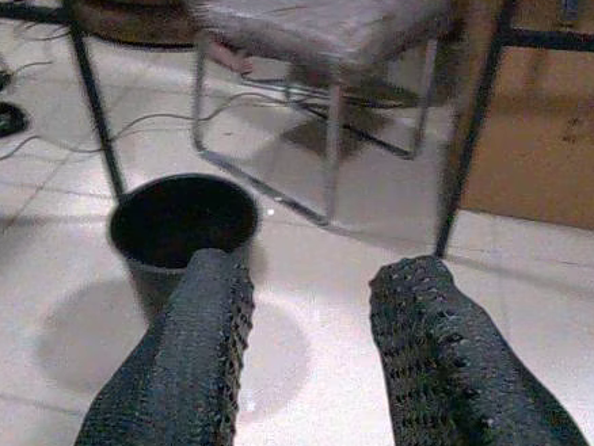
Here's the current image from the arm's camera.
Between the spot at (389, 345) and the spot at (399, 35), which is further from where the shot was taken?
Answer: spot at (399, 35)
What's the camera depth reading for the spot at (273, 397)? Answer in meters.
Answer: 0.903
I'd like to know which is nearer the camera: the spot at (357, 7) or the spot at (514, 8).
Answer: spot at (514, 8)
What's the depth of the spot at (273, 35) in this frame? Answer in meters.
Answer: 1.044
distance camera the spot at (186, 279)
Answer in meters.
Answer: 0.081
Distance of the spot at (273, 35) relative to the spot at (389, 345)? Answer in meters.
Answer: 1.024
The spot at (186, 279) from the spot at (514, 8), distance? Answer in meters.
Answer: 0.900
